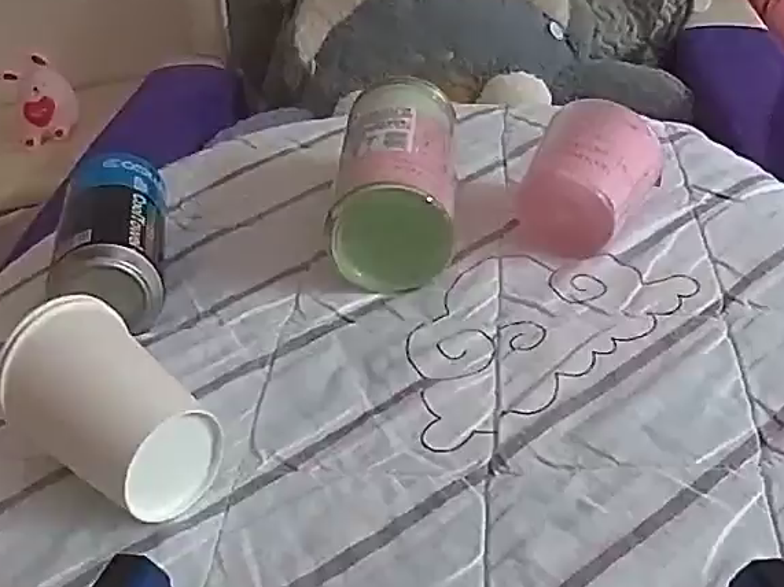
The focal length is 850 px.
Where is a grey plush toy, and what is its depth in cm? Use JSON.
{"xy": [494, 32], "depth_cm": 98.4}
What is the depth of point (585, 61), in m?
1.010
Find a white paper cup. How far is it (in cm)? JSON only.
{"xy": [89, 391], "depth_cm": 32.1}
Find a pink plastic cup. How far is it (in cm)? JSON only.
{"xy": [600, 155], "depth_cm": 41.1}
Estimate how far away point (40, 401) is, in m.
0.326
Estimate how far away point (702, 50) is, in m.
0.967
